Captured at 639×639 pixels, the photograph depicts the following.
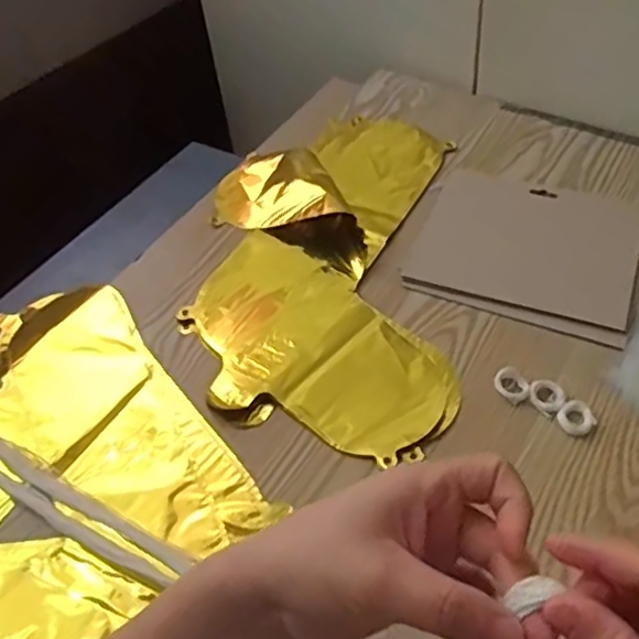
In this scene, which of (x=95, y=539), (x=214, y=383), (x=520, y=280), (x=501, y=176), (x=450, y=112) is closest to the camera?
(x=95, y=539)

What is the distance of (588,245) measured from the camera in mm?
638

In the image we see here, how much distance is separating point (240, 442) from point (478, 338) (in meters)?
0.214

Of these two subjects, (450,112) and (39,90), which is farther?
(39,90)

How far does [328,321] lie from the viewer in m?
0.600

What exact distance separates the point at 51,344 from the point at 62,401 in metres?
0.072

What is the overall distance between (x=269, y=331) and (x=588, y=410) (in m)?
0.264

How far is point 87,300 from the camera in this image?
2.162 ft

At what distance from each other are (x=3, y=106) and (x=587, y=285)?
84.4 centimetres

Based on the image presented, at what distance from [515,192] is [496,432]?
0.288 m

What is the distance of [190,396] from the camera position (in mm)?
561

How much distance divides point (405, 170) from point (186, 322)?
0.295 meters

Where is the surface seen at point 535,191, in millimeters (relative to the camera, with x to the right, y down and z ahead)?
(219, -130, 693)

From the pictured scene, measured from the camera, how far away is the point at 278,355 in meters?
0.579

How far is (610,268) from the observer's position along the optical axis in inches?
24.25

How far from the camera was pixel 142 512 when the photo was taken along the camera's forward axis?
501 mm

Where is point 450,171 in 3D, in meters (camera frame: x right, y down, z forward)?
(0.139, -0.158, 0.727)

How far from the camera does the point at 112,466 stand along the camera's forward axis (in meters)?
0.528

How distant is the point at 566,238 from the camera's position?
2.119ft

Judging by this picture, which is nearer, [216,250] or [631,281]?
[631,281]

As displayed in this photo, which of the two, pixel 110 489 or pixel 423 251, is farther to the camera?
pixel 423 251

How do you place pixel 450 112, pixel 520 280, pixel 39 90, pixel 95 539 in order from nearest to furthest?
pixel 95 539 < pixel 520 280 < pixel 450 112 < pixel 39 90

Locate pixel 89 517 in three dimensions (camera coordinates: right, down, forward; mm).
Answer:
(-164, 140, 502)
